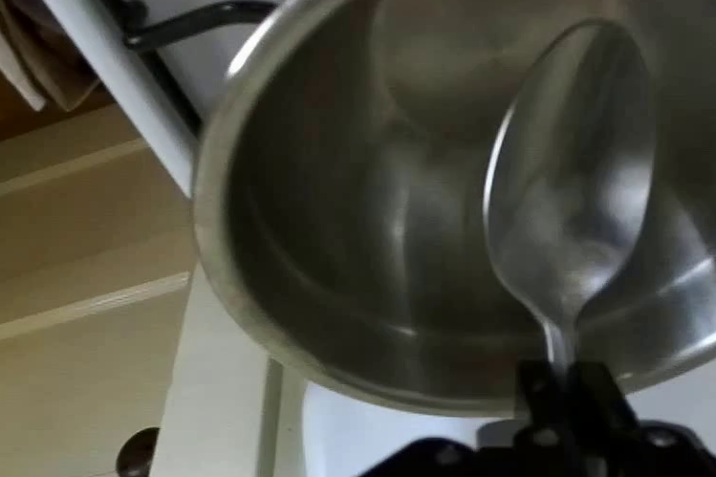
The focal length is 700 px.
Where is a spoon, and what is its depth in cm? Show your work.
Position in the image: (568, 171)
Edge pixels: (485, 175), (644, 214)
Apparent span = √((644 − 485)² + (214 − 175)²) = 164 px
Physical span ≈ 4.0 cm
Depth = focal length × physical span / apparent span = 700 × 4.0 / 164 = 17.1 cm
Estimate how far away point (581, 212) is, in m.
0.177
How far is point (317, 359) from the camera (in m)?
0.203
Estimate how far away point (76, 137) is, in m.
1.212
